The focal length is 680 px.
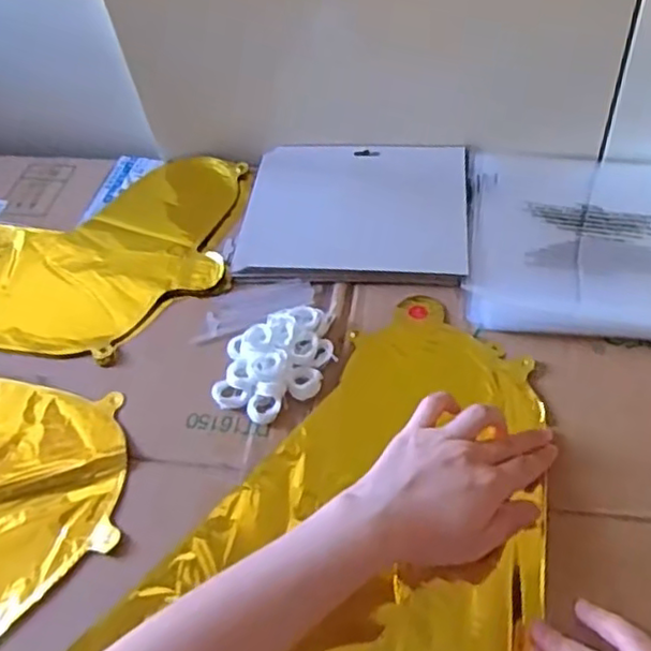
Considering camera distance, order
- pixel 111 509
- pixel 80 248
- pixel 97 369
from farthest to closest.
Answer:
pixel 80 248 > pixel 97 369 > pixel 111 509

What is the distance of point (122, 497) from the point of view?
19.92 inches

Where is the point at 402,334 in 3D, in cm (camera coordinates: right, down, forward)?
(6.4, 0.3, 56.2)

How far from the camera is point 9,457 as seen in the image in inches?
20.90

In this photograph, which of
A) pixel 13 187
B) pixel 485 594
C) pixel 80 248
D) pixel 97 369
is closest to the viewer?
pixel 485 594

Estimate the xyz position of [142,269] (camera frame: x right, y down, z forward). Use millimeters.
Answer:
(-165, -55, 625)

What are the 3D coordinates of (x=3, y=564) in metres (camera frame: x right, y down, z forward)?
(-0.208, 0.149, 0.485)

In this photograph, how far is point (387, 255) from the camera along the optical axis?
2.023 feet

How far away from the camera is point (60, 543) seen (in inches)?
19.43

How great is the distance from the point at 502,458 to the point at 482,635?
10.1 centimetres

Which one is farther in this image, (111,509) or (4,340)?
(4,340)

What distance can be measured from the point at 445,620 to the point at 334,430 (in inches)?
5.65

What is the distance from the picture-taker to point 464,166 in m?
0.650

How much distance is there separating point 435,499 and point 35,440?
306mm

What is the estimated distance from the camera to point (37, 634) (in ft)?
1.527

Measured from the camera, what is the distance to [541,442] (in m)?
0.488

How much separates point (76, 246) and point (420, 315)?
335 mm

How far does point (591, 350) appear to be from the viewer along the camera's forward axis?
53.8 cm

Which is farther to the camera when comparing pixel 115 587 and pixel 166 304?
pixel 166 304

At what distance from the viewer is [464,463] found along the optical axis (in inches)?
17.53

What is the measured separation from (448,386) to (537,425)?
69 millimetres

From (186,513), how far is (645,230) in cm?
43.8

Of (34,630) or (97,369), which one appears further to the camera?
(97,369)
